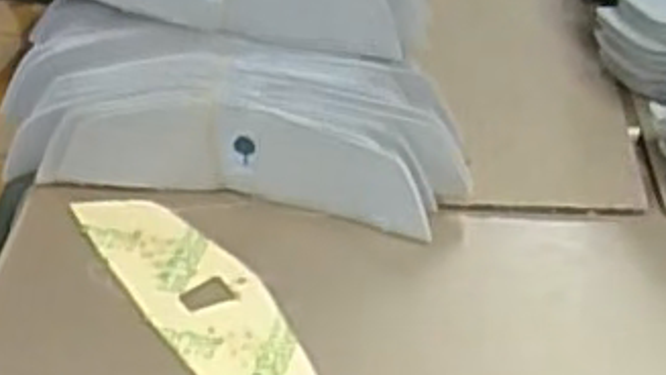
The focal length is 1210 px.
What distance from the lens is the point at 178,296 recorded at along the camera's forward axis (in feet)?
1.82

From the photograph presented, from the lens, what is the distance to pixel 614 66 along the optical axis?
693mm

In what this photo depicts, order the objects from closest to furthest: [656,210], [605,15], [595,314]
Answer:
[595,314] → [656,210] → [605,15]

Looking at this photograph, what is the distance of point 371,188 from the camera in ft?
1.95

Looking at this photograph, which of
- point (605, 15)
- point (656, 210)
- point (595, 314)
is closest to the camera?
point (595, 314)

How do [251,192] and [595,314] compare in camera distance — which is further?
[251,192]

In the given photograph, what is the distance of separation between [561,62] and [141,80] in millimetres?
260

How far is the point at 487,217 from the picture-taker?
0.61 meters

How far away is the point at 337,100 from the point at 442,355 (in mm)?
146

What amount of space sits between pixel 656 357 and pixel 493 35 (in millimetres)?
294

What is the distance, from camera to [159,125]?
59.8cm

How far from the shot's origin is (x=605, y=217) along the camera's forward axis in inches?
23.68

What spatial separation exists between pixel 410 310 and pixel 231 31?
0.18 m

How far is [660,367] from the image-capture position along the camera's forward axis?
0.51 meters

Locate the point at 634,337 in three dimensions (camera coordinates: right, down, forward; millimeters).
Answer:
(133, 66, 530)

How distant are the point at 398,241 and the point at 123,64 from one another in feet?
0.56

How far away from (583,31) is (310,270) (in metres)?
0.27

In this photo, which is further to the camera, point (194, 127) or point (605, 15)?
point (605, 15)

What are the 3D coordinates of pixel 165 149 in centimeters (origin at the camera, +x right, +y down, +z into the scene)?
(-8.4, -1.9, 60.5)

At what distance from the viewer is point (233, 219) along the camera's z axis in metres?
0.61

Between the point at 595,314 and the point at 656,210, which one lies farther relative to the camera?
the point at 656,210

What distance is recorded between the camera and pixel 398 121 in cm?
58.5

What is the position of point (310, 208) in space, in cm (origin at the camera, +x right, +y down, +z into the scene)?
(-1.1, 1.1, 61.0)
